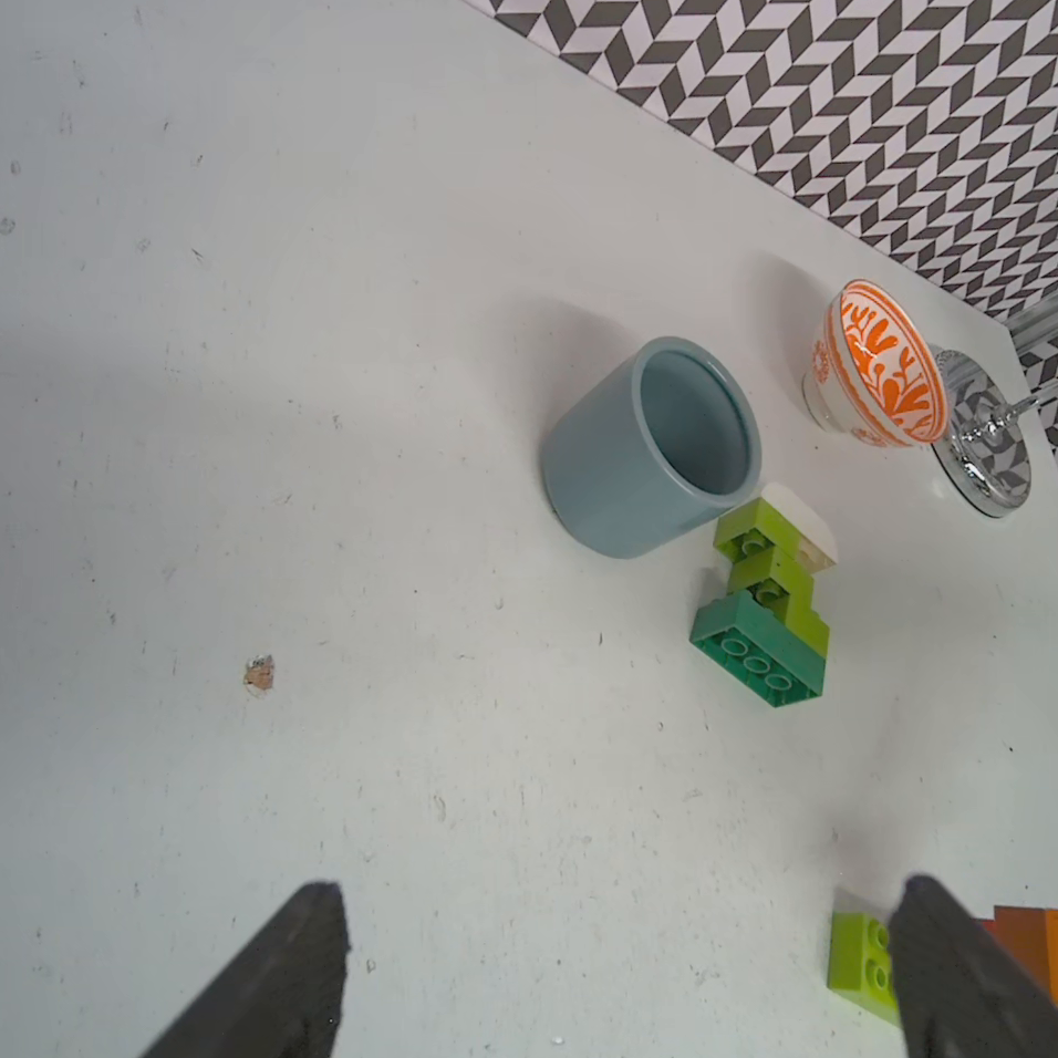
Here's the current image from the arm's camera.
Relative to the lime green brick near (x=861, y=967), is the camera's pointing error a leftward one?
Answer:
yes
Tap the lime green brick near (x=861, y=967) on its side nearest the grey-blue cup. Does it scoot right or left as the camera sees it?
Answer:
right
